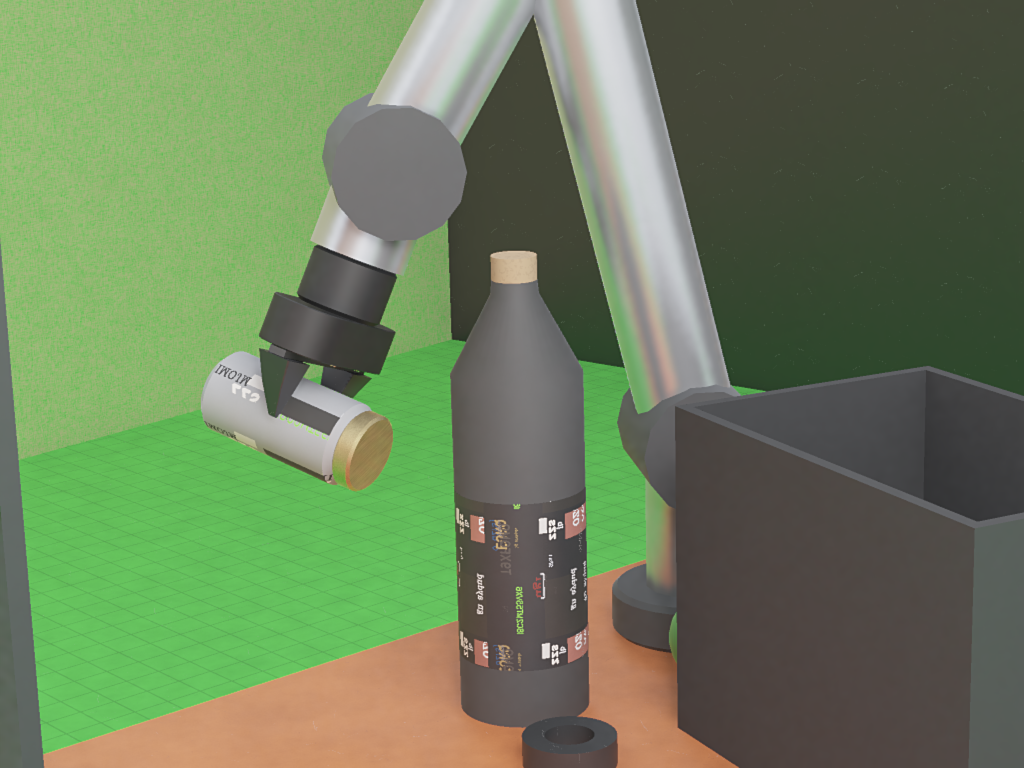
Q: Distance of the bottle at (520, 508) from the lens?
(a) 2.41 meters (b) 1.42 meters (c) 0.49 meters (d) 0.83 meters
A: (b)
Q: Distance of the jar at (302, 427) from the lens?
(a) 1.51 meters (b) 2.79 meters
A: (a)
Q: Distance of the spot at (615, 380) from the lens?
(a) 2.89 meters (b) 4.91 meters
A: (b)
Q: Distance of the spot at (42, 433) from the lens?
(a) 4.43 meters (b) 2.19 meters (c) 3.11 meters (d) 6.31 meters
A: (a)
Q: Distance of the spot at (632, 371) from the lens?
(a) 0.83 meters (b) 1.56 meters (c) 5.54 meters (d) 2.94 meters
A: (b)
